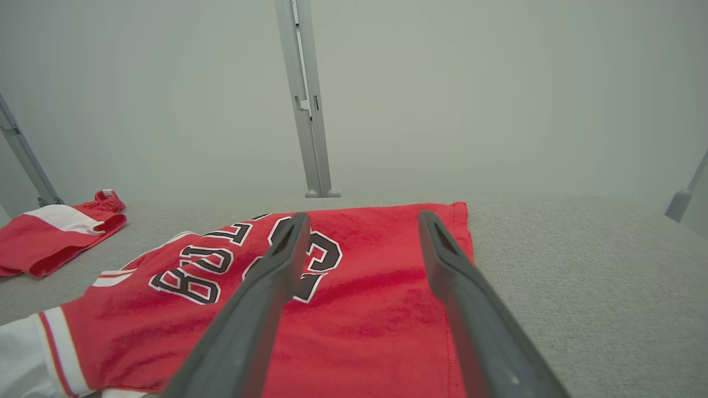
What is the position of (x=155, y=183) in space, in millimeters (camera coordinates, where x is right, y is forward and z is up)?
(-638, 866, 46)

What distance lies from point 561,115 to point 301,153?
64.1 centimetres

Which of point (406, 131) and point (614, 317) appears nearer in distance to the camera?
point (614, 317)

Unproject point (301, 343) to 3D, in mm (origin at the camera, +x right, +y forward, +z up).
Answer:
(-42, 217, -117)

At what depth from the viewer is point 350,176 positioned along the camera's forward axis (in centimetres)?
76.3

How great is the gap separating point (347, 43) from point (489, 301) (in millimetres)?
664

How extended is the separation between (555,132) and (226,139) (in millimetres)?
847

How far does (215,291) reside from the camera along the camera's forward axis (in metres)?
0.250

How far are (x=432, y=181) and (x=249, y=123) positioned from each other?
51.9cm

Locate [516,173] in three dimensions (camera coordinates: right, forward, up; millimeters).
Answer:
(419, 697, 61)

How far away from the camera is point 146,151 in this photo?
0.816 metres

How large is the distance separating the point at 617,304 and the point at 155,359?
38.9 centimetres

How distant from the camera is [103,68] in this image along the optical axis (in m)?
0.715

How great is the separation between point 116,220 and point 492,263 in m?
0.533

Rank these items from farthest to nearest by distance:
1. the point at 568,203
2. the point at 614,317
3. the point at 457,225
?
the point at 568,203 → the point at 457,225 → the point at 614,317

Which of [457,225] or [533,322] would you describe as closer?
[533,322]

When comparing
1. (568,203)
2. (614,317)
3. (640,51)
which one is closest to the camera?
(614,317)

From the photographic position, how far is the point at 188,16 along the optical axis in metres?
0.630

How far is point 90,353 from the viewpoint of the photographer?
0.623ft

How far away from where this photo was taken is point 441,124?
2.188ft

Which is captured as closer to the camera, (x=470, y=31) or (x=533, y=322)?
(x=533, y=322)

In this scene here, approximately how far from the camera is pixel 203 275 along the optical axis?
24.5 centimetres

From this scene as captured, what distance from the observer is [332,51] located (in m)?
0.626
